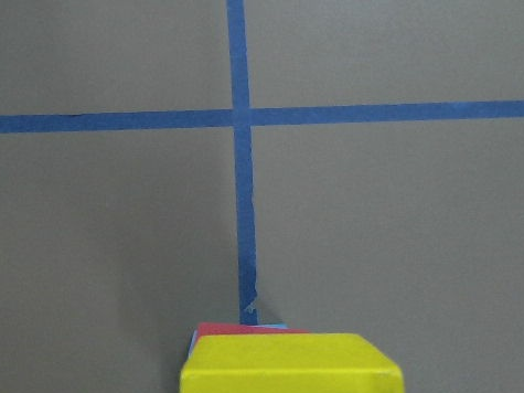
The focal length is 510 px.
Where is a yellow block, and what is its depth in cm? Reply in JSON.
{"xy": [233, 370], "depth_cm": 12.1}
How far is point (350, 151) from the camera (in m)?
0.288
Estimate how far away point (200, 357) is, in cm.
12.9
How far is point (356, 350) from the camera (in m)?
0.134
